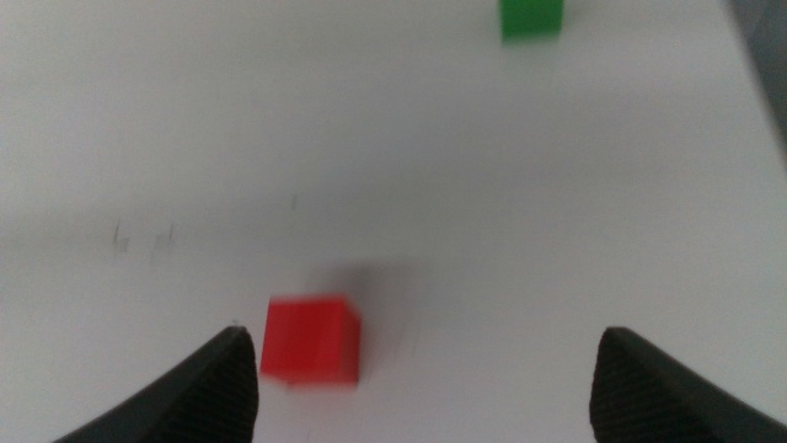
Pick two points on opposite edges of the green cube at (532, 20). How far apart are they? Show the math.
Physical span ≈ 4.9 cm
Opposite edges: (501, 20), (561, 20)
Apparent span = 561 − 501 = 60 px
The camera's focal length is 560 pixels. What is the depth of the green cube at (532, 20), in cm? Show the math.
Depth = focal length × physical span ÷ apparent span = 560 × 4.9 ÷ 60 = 45.7 cm
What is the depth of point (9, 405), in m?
0.41
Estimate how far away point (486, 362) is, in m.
0.37
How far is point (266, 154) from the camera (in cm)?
46.9
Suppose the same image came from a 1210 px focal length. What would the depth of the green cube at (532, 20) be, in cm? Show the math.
Depth = focal length × physical span ÷ apparent span = 1210 × 4.9 ÷ 60 = 98.8 cm
